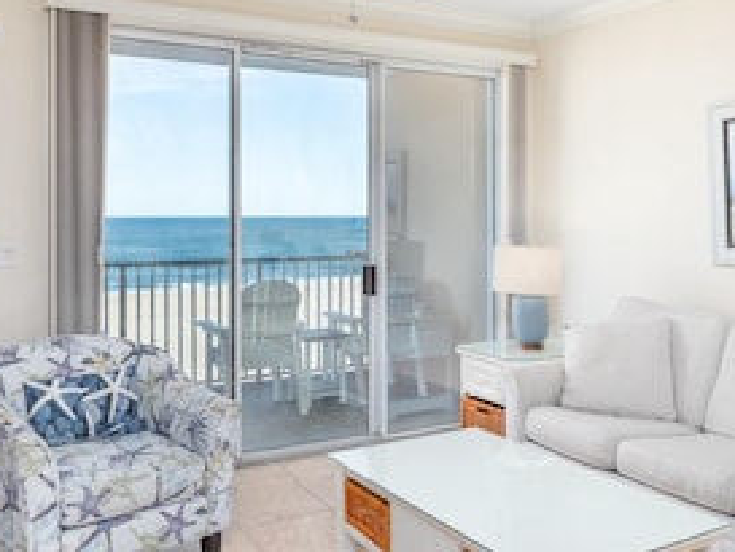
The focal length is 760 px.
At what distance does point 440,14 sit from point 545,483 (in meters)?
2.94

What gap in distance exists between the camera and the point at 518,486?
103 inches

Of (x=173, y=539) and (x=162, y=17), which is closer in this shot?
(x=173, y=539)

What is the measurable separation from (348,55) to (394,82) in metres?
0.37

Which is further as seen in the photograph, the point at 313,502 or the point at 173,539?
the point at 313,502

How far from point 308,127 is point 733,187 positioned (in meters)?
2.26

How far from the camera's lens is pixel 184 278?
410 cm

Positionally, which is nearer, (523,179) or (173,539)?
(173,539)

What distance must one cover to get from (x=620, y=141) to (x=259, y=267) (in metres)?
2.17

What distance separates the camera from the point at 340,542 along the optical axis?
292cm

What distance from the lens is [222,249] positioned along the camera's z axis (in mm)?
4092

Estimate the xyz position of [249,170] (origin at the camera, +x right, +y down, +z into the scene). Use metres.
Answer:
(-0.64, -0.58, 4.13)

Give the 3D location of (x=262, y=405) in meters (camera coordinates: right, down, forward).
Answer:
(-0.58, 0.72, 4.40)

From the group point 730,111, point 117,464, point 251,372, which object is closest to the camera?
point 117,464

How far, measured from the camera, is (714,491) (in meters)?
2.72

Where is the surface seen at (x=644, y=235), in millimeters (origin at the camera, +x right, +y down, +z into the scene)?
(1535, -231, 4146)

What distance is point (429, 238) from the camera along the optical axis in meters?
4.78

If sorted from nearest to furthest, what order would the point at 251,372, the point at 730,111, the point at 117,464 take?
the point at 117,464 < the point at 730,111 < the point at 251,372

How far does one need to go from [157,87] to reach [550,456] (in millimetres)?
2621

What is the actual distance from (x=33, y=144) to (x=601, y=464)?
290cm

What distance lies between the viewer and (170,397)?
10.5 feet

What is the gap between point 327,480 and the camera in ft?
13.2

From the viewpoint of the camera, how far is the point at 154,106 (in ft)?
12.8
